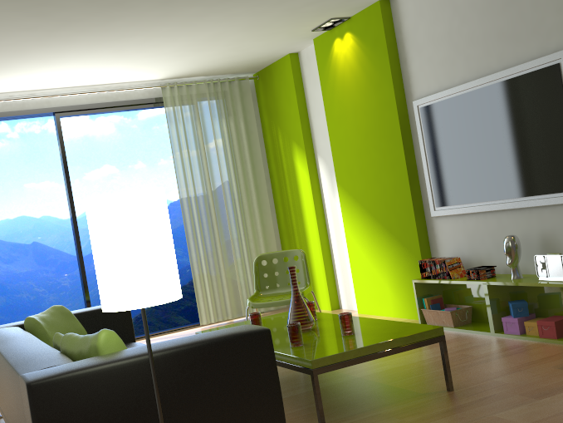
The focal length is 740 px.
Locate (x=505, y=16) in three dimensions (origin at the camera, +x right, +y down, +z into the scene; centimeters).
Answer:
(148, -130, 506)

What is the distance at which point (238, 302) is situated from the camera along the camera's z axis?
787cm

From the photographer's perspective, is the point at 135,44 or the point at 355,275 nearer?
the point at 135,44

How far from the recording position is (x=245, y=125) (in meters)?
8.04

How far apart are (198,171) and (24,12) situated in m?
3.27

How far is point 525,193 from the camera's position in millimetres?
5084

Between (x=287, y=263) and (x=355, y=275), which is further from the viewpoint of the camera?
(x=355, y=275)

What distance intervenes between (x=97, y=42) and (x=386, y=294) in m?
3.26

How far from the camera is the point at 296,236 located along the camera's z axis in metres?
7.92

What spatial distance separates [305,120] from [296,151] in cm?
34

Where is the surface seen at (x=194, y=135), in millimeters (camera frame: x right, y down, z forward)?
(-922, -803, 7788)

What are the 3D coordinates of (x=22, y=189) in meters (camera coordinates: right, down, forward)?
(-4.66, -0.41, 12.99)

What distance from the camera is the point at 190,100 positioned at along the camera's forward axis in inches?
308

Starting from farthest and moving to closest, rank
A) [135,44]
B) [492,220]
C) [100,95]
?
[100,95]
[135,44]
[492,220]

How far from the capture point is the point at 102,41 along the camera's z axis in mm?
5764

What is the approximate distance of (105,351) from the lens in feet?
9.86

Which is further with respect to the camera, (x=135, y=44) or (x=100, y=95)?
(x=100, y=95)

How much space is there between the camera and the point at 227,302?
25.7 ft

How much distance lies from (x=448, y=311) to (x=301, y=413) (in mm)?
2084

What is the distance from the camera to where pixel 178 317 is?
1369cm

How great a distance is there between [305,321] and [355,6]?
2.92m

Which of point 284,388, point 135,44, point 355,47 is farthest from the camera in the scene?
point 355,47

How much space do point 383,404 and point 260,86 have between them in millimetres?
4948
